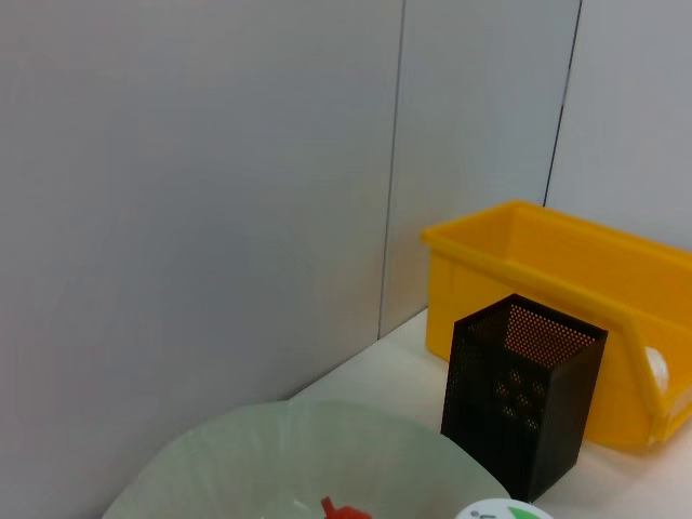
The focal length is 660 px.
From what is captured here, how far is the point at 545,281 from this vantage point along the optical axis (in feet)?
1.536

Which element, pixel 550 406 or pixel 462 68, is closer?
pixel 550 406

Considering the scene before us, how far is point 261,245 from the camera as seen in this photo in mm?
447

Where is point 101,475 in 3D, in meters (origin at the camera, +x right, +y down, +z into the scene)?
(-0.141, 0.127, 0.396)

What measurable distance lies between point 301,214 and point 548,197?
0.521 m

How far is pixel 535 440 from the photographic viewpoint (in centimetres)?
40.9

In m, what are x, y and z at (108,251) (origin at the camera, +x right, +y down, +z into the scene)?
(-0.122, -0.006, 0.351)

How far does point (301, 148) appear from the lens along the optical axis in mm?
450

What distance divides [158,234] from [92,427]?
0.117 meters

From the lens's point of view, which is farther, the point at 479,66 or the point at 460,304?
the point at 479,66

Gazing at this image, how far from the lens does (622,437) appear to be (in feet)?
1.536

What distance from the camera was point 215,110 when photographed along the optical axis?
0.380 metres

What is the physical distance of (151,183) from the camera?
36.0cm

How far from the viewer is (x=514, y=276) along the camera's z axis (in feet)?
1.602

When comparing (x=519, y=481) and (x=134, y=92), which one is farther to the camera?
(x=519, y=481)

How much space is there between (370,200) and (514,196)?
0.317 metres

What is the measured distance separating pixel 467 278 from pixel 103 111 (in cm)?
31.1

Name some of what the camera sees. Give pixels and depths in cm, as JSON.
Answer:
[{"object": "pen holder", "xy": [521, 395], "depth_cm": 40.5}, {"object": "fruit plate", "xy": [217, 455], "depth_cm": 40.3}, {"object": "trash can", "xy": [562, 271], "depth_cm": 60.1}]
